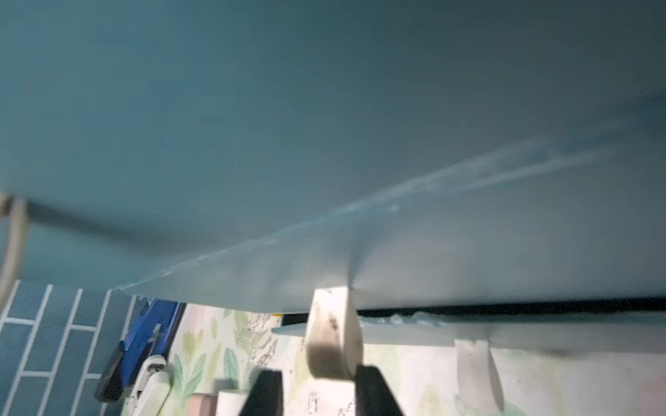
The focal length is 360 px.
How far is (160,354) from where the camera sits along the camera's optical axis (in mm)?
459

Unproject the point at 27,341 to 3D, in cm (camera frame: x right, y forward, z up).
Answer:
(-45.5, 52.8, -18.4)

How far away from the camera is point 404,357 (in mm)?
217

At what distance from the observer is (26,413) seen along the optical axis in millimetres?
526

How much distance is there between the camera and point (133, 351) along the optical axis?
0.444 metres

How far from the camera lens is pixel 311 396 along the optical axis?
0.263 metres

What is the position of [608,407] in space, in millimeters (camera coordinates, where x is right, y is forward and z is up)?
(102, 152, -68)

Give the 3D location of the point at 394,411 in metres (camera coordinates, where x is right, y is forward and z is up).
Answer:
(0.012, 0.079, -0.038)

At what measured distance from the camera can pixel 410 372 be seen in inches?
8.38

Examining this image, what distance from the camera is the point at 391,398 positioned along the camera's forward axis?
0.085m

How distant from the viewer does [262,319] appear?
0.329m

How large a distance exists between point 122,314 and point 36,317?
4.75 inches

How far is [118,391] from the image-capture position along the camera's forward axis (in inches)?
17.59
